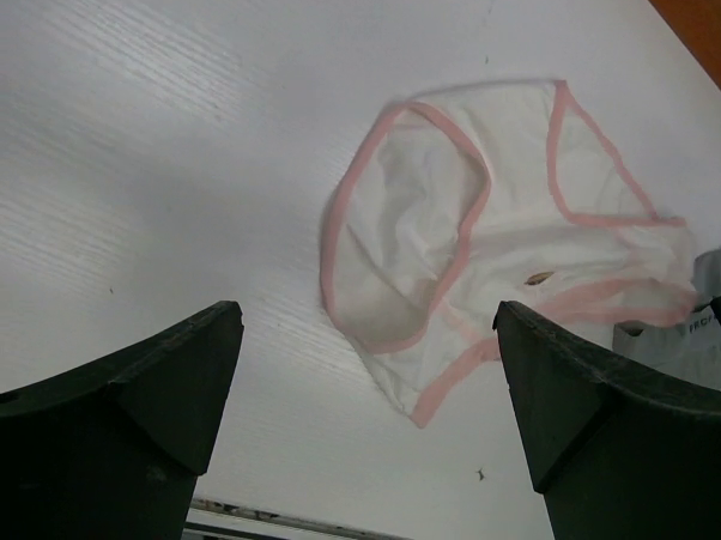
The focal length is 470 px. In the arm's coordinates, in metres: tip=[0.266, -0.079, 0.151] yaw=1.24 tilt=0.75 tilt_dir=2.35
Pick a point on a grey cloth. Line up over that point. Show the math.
Grey cloth: pixel (690, 351)
Spot straight below the gripper: (285, 235)
Gap right in the image ≈ 0.378 m
Gap up in the image ≈ -0.142 m
Image right, in the arm's axes = (cos(yaw), sin(yaw)) = (cos(1.24), sin(1.24)) = (0.325, 0.946)
Image up, in the arm's axes = (-sin(yaw), cos(yaw)) = (-0.946, 0.325)
Move = gap right × image right + gap up × image up = 0.378 × (0.325, 0.946) + (-0.142) × (-0.946, 0.325) = (0.257, 0.311) m
Target = tip + move = (0.266, -0.079) + (0.257, 0.311) = (0.523, 0.232) m
Length of the move = √(0.257² + 0.311²) = 0.403 m
Lined up before the move (within 0.02 m)? 0.403 ≥ 0.02, so no
